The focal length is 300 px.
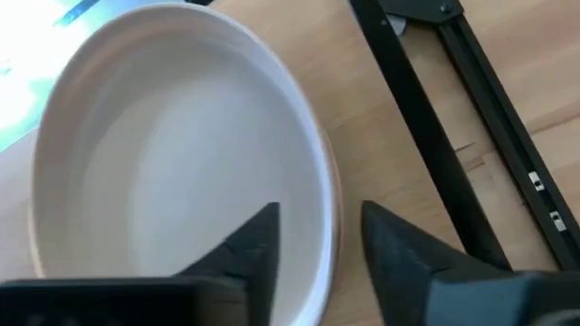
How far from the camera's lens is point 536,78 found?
0.25 meters

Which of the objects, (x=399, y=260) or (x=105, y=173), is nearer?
(x=399, y=260)

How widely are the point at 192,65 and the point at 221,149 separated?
0.05m

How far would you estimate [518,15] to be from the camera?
0.26 m

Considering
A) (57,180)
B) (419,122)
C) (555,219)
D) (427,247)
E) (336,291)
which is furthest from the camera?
(555,219)

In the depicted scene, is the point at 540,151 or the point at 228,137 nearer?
the point at 228,137

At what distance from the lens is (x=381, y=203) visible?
149 mm

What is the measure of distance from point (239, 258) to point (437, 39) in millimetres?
289

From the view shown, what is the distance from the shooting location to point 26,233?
0.779 feet

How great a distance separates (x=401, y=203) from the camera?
0.475 ft

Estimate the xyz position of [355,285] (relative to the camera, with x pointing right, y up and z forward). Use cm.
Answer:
(3.3, -6.2, 15.2)

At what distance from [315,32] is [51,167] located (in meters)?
0.17

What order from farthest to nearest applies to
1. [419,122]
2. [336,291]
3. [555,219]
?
1. [555,219]
2. [336,291]
3. [419,122]

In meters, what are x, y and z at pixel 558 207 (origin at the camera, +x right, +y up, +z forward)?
(0.208, -0.035, 0.230)

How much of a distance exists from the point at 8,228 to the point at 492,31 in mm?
439

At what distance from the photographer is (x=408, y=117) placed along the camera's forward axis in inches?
4.68

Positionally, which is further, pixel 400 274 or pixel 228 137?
pixel 228 137

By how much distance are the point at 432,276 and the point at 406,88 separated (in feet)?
0.27

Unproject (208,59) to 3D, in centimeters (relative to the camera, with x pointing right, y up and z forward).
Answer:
(-4.3, 5.5, 16.0)

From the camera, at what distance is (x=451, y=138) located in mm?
270

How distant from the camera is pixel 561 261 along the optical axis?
0.748ft

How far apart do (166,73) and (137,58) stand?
18 millimetres

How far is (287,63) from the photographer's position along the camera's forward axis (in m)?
0.17
